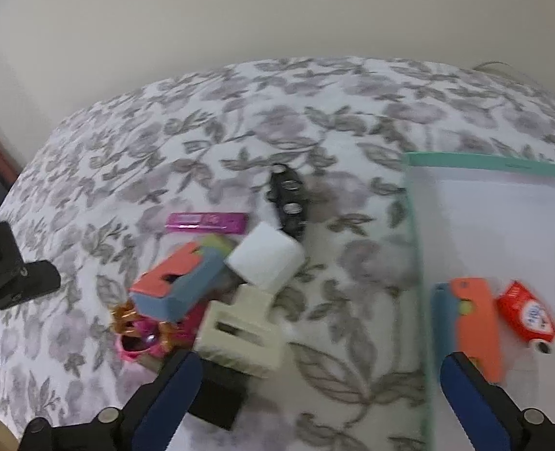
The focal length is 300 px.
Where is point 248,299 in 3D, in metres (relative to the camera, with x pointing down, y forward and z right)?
(0.046, 0.183, -0.019)

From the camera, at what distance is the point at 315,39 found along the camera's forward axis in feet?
1.364

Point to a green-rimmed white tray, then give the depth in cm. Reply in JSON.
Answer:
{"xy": [501, 163], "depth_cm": 20.2}

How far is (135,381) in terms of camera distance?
0.635 ft

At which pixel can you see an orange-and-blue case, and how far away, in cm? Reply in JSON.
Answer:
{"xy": [475, 324], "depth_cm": 14.1}

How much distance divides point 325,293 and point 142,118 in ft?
1.380

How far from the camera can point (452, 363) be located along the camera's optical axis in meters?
0.083

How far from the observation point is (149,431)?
0.211 feet

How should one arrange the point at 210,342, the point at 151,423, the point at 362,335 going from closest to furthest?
the point at 151,423
the point at 210,342
the point at 362,335

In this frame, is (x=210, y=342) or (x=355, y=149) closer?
(x=210, y=342)

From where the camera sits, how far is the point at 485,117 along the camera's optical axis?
271 mm

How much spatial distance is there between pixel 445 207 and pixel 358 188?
75 millimetres

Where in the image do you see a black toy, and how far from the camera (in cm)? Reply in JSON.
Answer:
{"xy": [287, 200], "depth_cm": 21.8}

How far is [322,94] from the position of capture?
1.128 ft

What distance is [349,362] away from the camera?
0.557 ft

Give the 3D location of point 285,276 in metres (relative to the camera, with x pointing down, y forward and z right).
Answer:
(0.035, 0.203, 0.005)

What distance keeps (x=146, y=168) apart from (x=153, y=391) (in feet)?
1.056

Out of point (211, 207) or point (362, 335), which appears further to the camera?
point (211, 207)

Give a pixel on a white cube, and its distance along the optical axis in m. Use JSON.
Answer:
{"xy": [265, 258], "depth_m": 0.200}

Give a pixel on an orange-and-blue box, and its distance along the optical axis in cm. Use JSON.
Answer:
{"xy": [177, 286], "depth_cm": 16.7}

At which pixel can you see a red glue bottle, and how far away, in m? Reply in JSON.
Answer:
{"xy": [529, 317], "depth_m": 0.131}

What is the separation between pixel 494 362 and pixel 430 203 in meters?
0.135

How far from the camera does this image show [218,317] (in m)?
0.169
